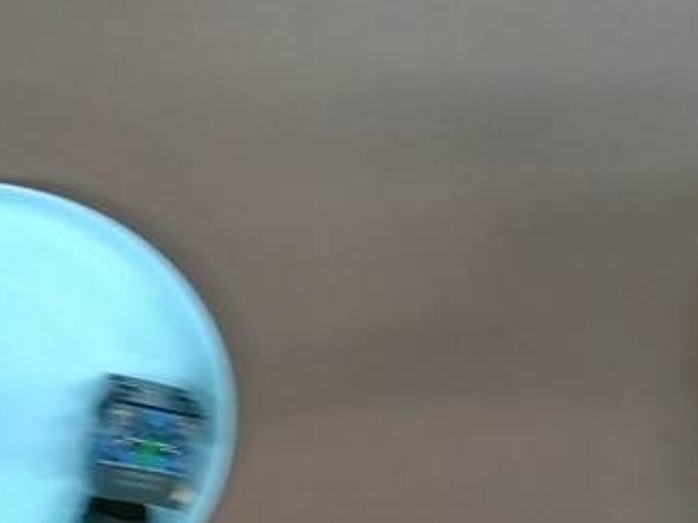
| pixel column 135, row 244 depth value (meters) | 0.289 |
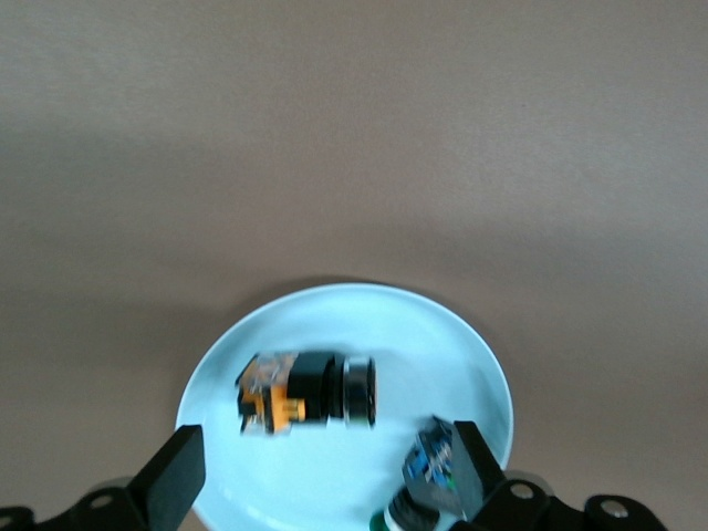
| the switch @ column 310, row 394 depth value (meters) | 0.202 |
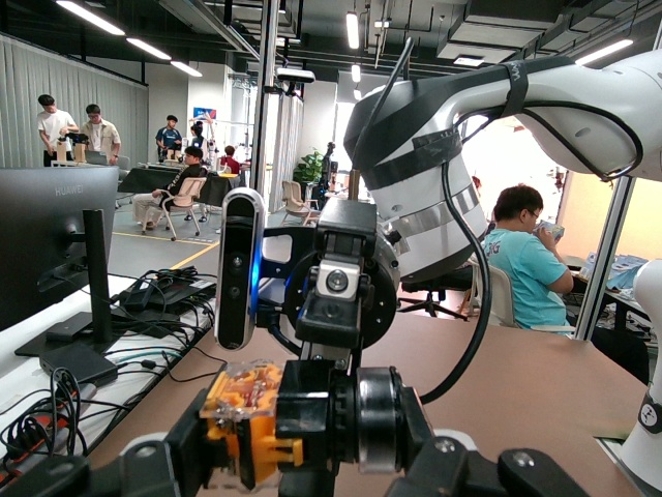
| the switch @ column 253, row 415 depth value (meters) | 0.123 |
